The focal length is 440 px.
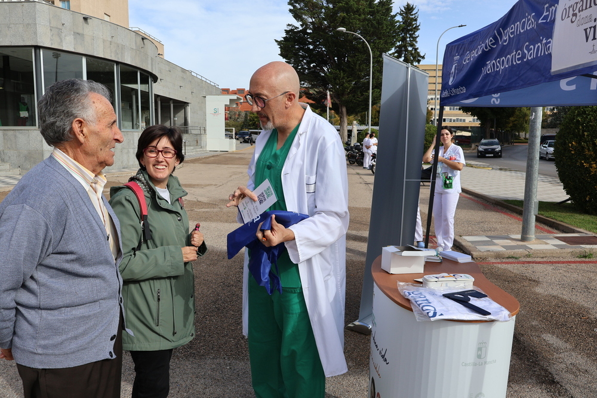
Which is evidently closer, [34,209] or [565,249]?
[34,209]

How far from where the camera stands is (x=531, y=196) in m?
7.36

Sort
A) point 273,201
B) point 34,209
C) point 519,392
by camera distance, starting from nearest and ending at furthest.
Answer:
point 34,209 → point 273,201 → point 519,392

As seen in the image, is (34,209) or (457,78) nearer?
(34,209)

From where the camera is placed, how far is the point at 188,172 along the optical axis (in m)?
18.8

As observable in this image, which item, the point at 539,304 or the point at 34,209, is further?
the point at 539,304

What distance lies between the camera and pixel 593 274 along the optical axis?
5.68 meters

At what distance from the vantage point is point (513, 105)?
5.09 metres

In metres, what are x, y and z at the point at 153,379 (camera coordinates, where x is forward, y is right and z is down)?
(2.21, -0.72, 0.90)

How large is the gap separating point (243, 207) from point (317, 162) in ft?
1.82

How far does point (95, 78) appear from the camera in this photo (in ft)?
62.6

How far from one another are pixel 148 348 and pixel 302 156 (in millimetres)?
1227

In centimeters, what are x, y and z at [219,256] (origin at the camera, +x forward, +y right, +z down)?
(638, -113, 82)

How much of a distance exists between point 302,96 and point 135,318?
150 ft

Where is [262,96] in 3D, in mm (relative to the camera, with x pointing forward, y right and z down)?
(2357, -191, -544)

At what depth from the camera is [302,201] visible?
236 cm

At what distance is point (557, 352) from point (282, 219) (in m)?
2.84

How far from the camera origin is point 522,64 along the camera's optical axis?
11.5ft

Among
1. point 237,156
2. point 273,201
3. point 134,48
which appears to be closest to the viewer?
point 273,201

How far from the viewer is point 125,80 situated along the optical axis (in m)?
20.5

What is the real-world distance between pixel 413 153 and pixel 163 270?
8.32ft

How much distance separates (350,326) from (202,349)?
1.31m

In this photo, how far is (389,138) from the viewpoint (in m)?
3.80
